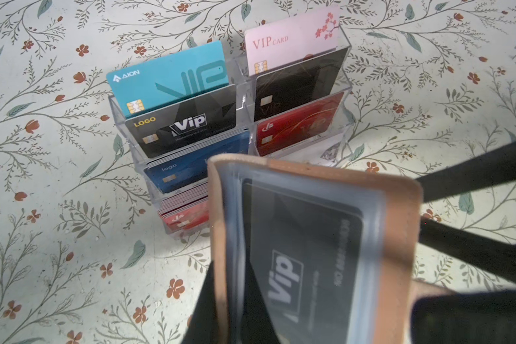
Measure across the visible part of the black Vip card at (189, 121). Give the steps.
Actual size ≈ 8.5 cm
Opposite edges: (136, 140), (236, 106)
Apparent size = sqrt((236 - 136)^2 + (140 - 106)^2) = 106 px
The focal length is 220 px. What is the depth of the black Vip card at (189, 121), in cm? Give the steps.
Depth = focal length * actual size / apparent size = 220 * 8.5 / 106 = 17.6 cm
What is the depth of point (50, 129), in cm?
25.5
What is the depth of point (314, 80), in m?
0.200
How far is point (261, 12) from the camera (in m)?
0.326
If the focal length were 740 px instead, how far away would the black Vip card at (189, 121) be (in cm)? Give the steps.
Depth = focal length * actual size / apparent size = 740 * 8.5 / 106 = 59.3 cm
